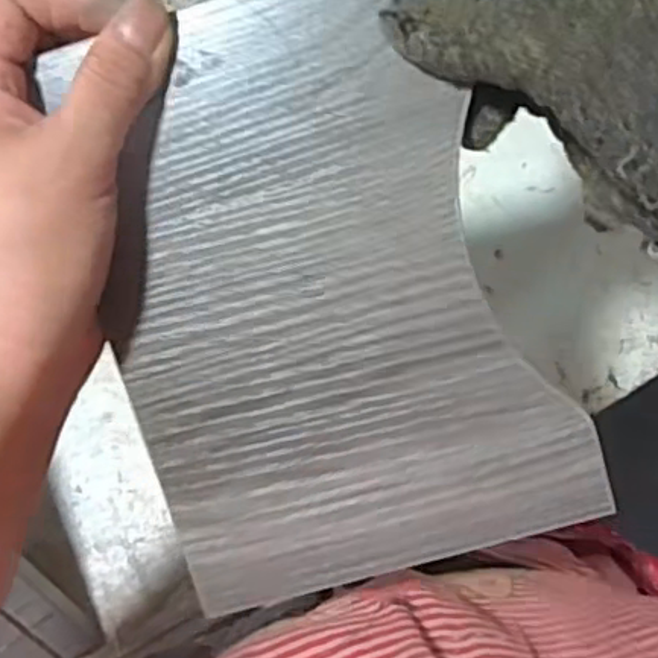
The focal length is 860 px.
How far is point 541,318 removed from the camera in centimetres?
50.0

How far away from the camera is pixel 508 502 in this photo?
28.2 centimetres

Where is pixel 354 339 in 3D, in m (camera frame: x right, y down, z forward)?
(0.009, 0.003, 0.281)

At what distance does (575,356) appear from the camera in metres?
0.495

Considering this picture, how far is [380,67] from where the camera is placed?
10.40 inches

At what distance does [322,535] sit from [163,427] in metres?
0.065

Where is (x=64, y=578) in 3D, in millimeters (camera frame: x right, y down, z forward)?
(-145, 137, 480)

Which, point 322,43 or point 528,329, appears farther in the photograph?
point 528,329

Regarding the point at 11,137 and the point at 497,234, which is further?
the point at 497,234

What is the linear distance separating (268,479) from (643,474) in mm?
1204

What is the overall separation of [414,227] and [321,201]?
0.099 feet

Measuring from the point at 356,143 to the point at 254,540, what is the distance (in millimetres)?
137

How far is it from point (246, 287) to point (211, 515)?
0.080 m

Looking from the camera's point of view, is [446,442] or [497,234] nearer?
[446,442]

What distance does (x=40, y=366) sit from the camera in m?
0.258

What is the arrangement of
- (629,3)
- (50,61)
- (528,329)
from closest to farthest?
(629,3)
(50,61)
(528,329)

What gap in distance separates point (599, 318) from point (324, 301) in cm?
27.3

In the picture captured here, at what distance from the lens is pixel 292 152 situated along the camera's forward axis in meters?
0.271

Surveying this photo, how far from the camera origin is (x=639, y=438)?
4.463 ft

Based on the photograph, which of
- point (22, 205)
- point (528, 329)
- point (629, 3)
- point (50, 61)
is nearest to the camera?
point (629, 3)

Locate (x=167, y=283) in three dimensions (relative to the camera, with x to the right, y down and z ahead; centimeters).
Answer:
(-5.2, -1.5, 28.2)

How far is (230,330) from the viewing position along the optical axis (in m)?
0.283

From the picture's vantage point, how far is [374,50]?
264mm
